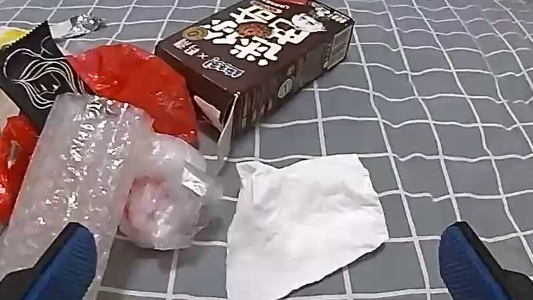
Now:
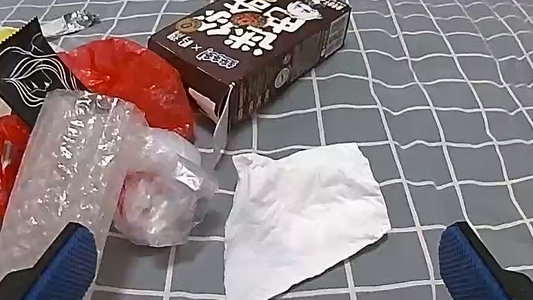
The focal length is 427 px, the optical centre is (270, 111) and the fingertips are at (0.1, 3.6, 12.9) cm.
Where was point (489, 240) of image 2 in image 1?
[488, 245]
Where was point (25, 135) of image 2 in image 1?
[34, 136]
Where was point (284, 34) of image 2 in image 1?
[289, 46]
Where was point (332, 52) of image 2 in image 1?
[334, 64]
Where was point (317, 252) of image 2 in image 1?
[317, 259]
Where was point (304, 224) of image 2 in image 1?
[305, 232]
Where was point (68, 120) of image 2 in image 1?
[78, 124]
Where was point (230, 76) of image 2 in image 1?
[236, 85]
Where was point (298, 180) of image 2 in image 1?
[300, 188]
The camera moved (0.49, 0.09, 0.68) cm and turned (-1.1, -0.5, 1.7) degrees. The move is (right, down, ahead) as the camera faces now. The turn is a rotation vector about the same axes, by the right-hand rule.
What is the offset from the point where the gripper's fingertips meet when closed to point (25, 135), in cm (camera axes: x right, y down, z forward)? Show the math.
Same point in image 1: (34, 136)
Lens distortion: too large to triangulate
Estimated depth ≈ 22.4 cm
Right of the camera ≈ -14.6 cm
Down from the camera ≈ 1.4 cm
Offset = (right, down, depth) - fingertips = (-14.6, 1.4, 22.4) - (0.1, 3.6, 12.9) = (-14.7, -2.2, 9.5) cm
Between the fingers? no
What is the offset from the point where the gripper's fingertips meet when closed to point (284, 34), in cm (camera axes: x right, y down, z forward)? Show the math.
Same point in image 1: (289, 46)
Lens distortion: small
Corrected for the turn = (289, 46) rotated by (1.1, 0.5, -1.7) degrees = (291, 37)
Shift in x = 291 - 284 = 7 px, too small to triangulate
Estimated depth ≈ 31.7 cm
Right of the camera = (x - centre x) × depth / focal length = (284 - 270) × 31.7 / 427 = 1.0 cm
Down from the camera = (y - centre y) × depth / focal length = (34 - 111) × 31.7 / 427 = -5.7 cm
Offset = (right, down, depth) - fingertips = (1.0, -5.7, 31.7) - (0.1, 3.6, 12.9) = (0.9, -9.3, 18.8) cm
Between the fingers? no
